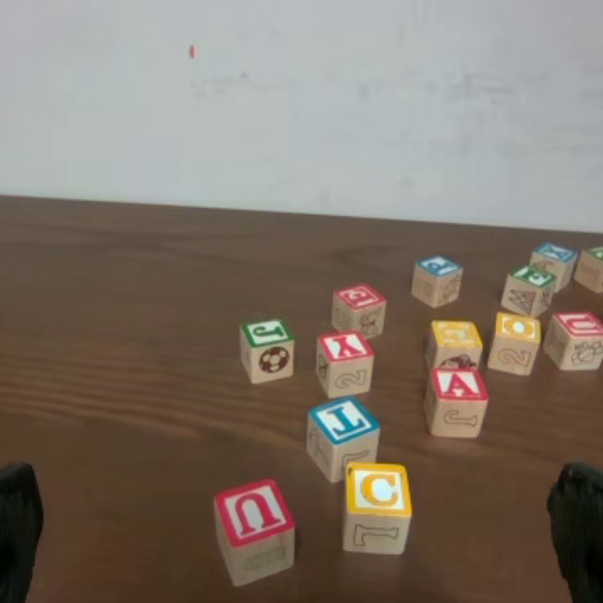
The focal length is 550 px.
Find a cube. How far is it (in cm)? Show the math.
Pixel: (342, 426)
Edges: (309, 455), (372, 417)
Apparent span = sqrt((372 - 309)^2 + (455 - 417)^2) = 74 px
Physical span: about 4.3 cm
Distance = focal length * physical span / apparent span = 550 * 4.3 / 74 = 32.0 cm
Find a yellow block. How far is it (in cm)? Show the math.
Pixel: (376, 493)
Edges: (345, 487), (407, 491)
Apparent span = sqrt((407 - 345)^2 + (491 - 487)^2) = 62 px
Physical span: about 3.0 cm
Distance = focal length * physical span / apparent span = 550 * 3.0 / 62 = 26.6 cm
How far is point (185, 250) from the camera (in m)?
0.540
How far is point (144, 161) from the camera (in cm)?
62.0
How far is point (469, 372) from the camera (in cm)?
33.4
